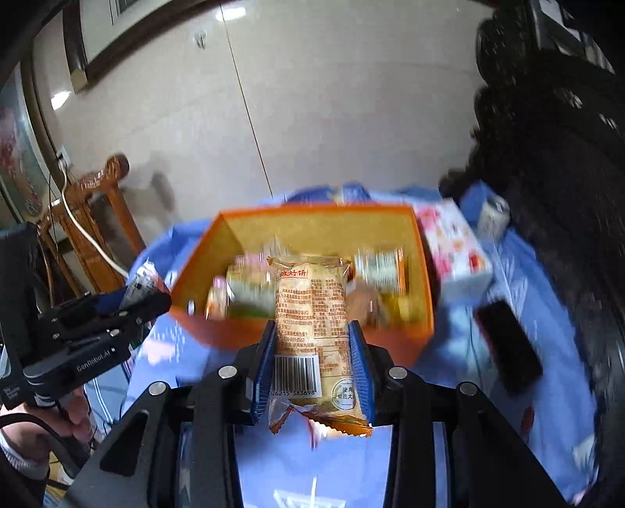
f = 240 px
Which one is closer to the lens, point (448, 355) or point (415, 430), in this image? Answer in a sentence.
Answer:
I'd say point (415, 430).
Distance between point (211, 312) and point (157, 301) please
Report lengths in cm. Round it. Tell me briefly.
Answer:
approx 20 cm
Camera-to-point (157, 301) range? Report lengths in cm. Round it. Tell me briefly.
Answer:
Depth: 16 cm.
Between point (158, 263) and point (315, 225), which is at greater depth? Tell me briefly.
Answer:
Farther: point (158, 263)
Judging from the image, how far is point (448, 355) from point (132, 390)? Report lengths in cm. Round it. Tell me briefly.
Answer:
About 54 cm.
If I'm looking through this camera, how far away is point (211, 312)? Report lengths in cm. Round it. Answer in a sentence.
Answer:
The camera is 35 cm from point (211, 312).
